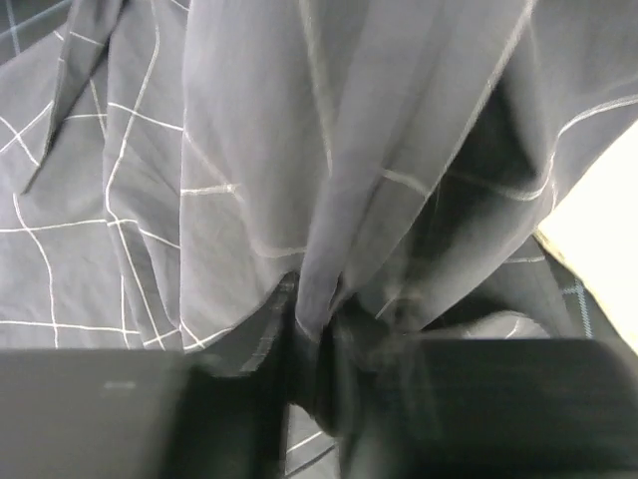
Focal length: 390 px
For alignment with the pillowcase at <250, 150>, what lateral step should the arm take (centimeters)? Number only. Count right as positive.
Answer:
-2.0
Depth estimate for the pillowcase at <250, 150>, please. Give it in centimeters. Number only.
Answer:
13.4
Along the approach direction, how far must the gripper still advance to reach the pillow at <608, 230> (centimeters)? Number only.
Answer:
3.4
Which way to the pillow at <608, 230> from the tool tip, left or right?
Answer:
right
